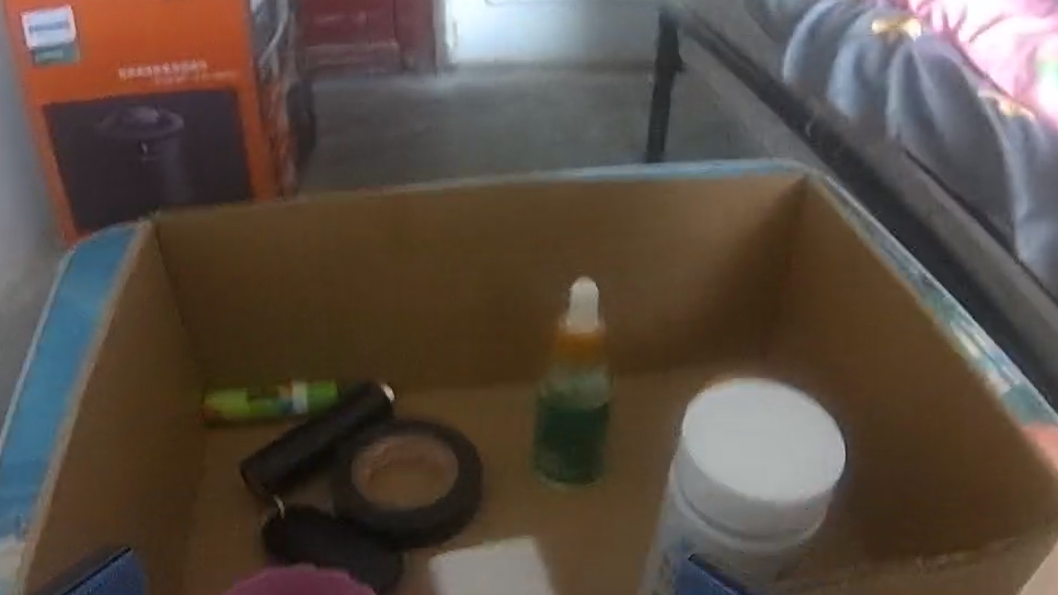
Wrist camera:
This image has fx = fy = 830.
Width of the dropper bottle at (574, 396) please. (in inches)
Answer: 1.1 inches.
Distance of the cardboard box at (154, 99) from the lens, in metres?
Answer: 1.224 metres.
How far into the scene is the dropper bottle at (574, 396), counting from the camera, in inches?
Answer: 12.9 inches.
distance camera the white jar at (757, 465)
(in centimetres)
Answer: 22.6 centimetres.
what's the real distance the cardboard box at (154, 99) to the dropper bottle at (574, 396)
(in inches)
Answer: 43.6 inches.
